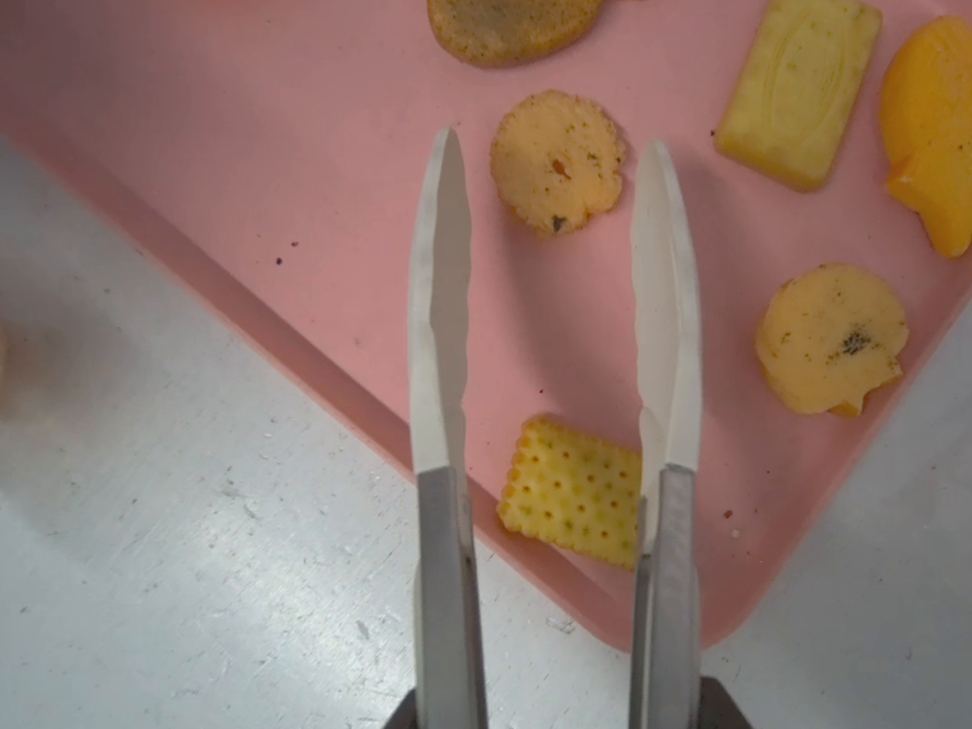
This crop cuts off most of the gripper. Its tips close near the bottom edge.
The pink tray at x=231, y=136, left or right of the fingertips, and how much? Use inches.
For the pink tray at x=231, y=136: 3.9 in left.
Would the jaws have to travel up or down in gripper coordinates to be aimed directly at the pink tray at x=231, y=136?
In the gripper's frame, the vertical direction toward the pink tray at x=231, y=136 is up.
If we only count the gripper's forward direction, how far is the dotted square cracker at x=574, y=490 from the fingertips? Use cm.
Around 6.7 cm forward.
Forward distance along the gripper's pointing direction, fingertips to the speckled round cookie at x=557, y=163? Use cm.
Roughly 12.0 cm.
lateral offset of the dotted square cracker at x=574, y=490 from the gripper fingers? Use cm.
1.1 cm right to line up with the dotted square cracker at x=574, y=490.
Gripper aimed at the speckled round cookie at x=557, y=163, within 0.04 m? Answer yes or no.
no
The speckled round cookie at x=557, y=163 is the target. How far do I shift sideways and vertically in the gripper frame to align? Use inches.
The alignment correction needed for the speckled round cookie at x=557, y=163 in the gripper's own frame is 0.2 in right and 3.2 in up.
